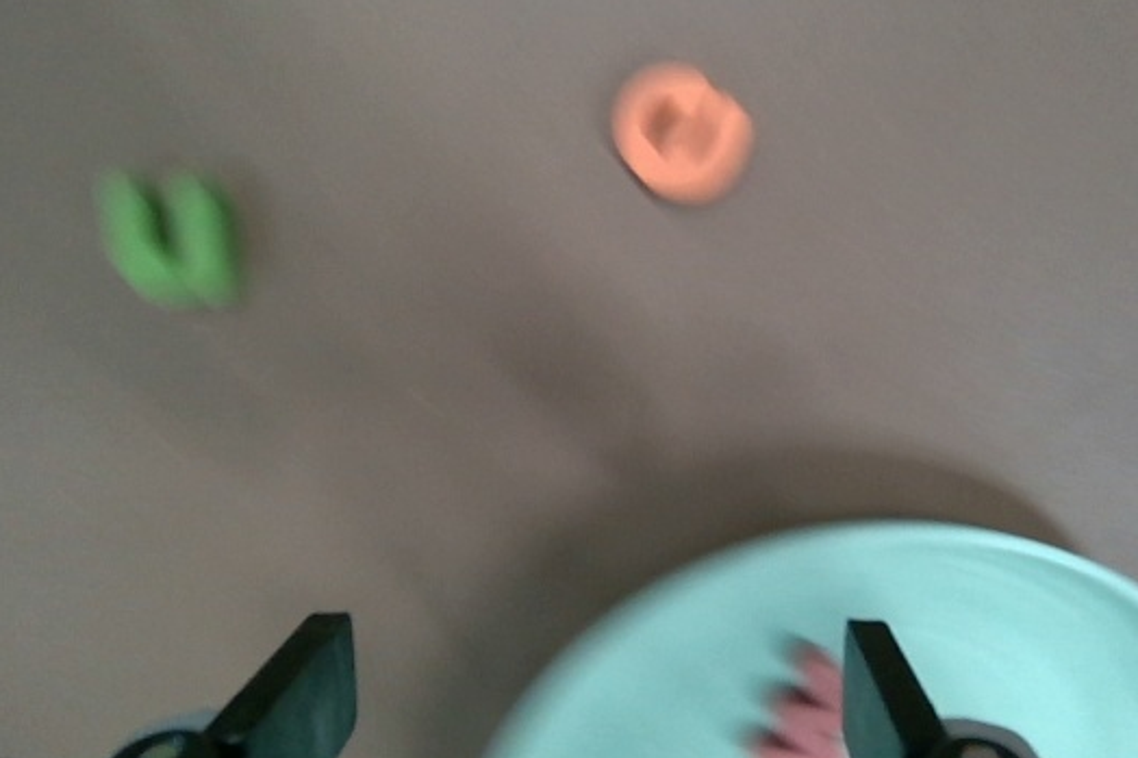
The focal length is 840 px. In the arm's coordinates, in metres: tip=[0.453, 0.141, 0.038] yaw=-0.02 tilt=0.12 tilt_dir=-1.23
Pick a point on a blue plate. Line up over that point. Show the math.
Blue plate: at (620, 754)
Spot straight below the gripper: (607, 535)
Error right in the image ≈ 0.001 m
Error up in the image ≈ -0.060 m
Image right, in the arm's axes = (cos(yaw), sin(yaw)) = (cos(-0.02), sin(-0.02)) = (1.000, -0.020)
Image up, in the arm's axes = (-sin(yaw), cos(yaw)) = (0.020, 1.000)
Move = error right · image right + error up · image up = 0.001 · (1.000, -0.020) + (-0.060) · (0.020, 1.000) = (0.000, -0.060) m
Target = tip + move = (0.453, 0.141) + (0.000, -0.060) = (0.453, 0.081) m
Distance to move = √(0.000² + (-0.060)²) = 0.060 m
Lined up before moving (within 0.02 m)? 0.060 ≥ 0.02, so no
